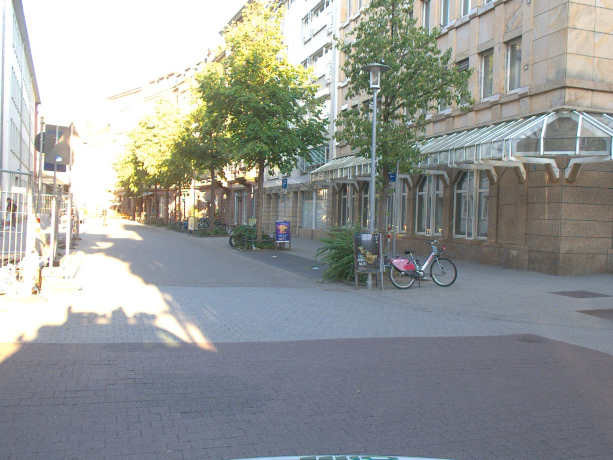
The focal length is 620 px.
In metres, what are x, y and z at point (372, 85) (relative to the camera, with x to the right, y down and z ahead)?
(1.63, -3.42, 15.29)

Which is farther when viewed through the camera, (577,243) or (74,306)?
(577,243)

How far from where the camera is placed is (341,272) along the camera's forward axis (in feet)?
54.3

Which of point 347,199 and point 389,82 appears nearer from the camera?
point 389,82

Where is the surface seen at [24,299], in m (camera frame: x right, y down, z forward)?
(-4.45, 1.05, 9.84)

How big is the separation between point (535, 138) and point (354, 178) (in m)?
12.1

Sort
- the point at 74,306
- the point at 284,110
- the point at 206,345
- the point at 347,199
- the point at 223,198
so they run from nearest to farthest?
the point at 206,345, the point at 74,306, the point at 284,110, the point at 347,199, the point at 223,198

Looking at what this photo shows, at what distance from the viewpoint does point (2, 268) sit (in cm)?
1187

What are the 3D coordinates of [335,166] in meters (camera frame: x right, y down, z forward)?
(1.40, -2.96, 30.30)

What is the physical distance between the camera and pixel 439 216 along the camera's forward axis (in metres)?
23.8

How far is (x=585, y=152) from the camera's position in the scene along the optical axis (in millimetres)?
15582

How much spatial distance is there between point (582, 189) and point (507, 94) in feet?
13.5

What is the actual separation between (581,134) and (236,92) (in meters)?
16.8

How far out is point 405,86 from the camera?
15.2 metres

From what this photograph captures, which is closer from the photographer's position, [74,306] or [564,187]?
[74,306]

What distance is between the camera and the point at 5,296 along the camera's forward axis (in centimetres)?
1003

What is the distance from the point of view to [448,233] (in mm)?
22386

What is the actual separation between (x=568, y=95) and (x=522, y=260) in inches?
182

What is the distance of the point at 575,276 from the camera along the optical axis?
16.2 metres

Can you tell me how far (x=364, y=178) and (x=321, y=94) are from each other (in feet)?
33.2

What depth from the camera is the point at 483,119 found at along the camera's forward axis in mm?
20446

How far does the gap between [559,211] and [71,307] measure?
508 inches

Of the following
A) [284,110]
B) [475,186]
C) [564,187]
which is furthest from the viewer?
[284,110]
